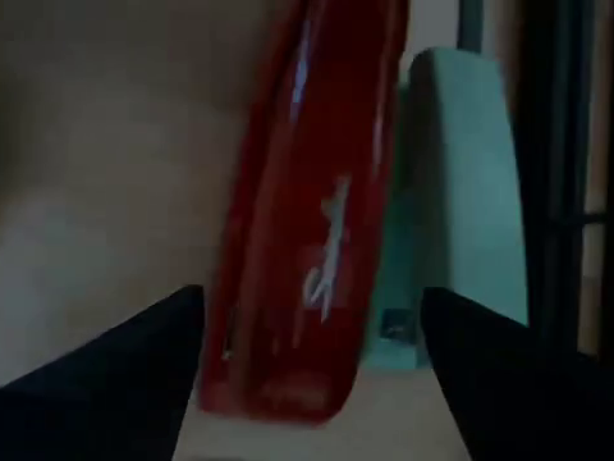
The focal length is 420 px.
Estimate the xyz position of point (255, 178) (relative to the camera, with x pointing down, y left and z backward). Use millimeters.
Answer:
(-16, 16, -125)

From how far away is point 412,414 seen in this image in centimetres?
18.2

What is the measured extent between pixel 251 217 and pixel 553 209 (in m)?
0.138

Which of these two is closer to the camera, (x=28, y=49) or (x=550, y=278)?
(x=28, y=49)

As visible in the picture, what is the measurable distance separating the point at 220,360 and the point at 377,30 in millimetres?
106

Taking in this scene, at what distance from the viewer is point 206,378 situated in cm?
13.1

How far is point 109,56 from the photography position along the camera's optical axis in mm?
155

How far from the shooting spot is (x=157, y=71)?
0.525 feet

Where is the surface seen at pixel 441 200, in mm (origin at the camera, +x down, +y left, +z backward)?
(-9, -41, -130)

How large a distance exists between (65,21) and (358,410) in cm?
19.4

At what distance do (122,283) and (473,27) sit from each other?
0.639 feet

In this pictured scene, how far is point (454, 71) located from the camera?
14.5 centimetres

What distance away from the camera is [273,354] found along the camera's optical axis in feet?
0.372

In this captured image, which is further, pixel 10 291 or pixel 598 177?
pixel 598 177

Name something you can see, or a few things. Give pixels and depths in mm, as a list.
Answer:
- red stapler [307, 243]: 112 mm

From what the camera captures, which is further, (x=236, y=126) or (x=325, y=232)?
(x=236, y=126)

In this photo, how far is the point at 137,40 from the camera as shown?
159 mm

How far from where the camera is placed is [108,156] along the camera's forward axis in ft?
0.497
